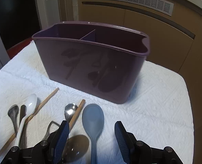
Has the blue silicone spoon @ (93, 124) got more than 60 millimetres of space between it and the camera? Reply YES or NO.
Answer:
YES
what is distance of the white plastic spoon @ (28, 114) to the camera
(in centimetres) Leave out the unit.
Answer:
15.0
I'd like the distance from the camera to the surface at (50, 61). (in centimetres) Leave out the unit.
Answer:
17.1
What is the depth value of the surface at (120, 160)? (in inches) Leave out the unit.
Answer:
4.7
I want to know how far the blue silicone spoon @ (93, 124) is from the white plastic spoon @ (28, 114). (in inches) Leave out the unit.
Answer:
4.8
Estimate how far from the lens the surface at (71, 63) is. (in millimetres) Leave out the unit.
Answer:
155
